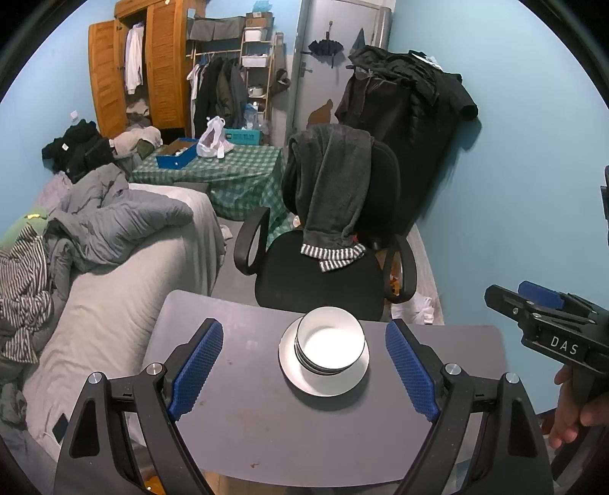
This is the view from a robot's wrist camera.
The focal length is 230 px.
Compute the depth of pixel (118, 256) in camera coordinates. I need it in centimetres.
74.4 cm.

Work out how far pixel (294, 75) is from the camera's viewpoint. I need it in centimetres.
184.4 cm.

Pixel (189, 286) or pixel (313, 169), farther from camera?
Pixel (189, 286).

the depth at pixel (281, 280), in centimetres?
82.0 cm.

